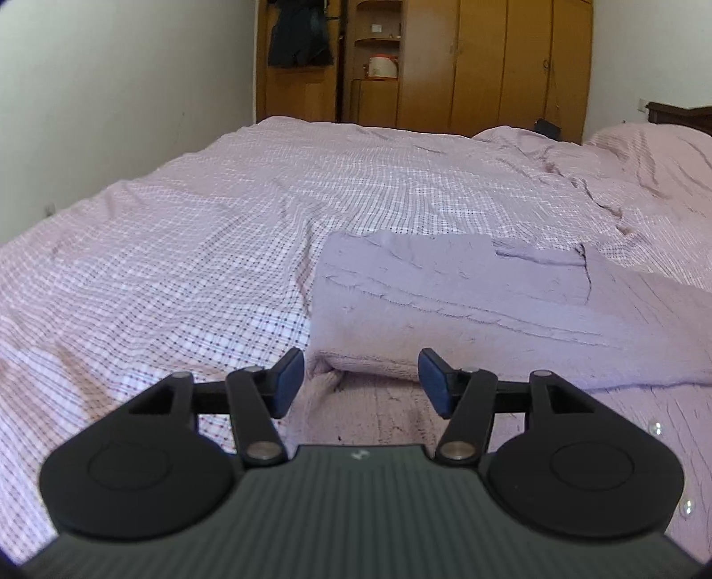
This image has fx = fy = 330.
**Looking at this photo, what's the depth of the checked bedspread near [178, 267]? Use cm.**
29.1

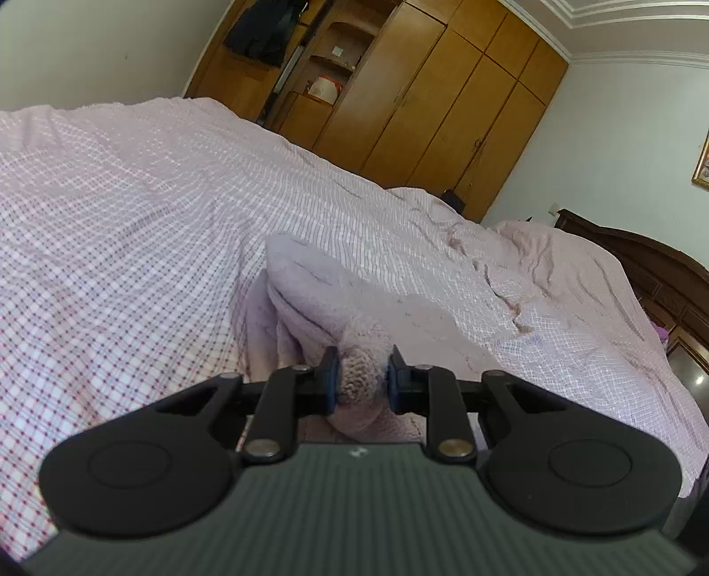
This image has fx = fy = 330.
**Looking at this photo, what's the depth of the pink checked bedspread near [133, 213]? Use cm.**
25.1

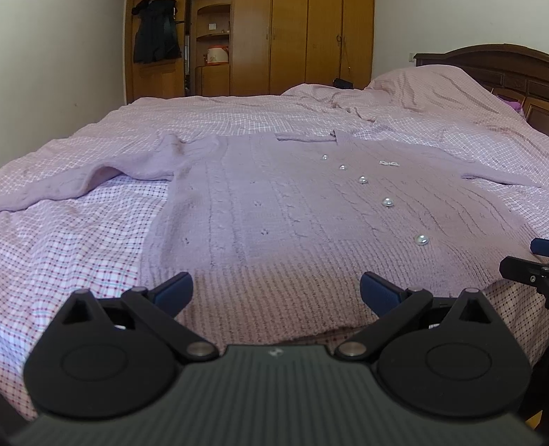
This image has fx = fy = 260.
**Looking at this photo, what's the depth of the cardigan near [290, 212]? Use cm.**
26.5

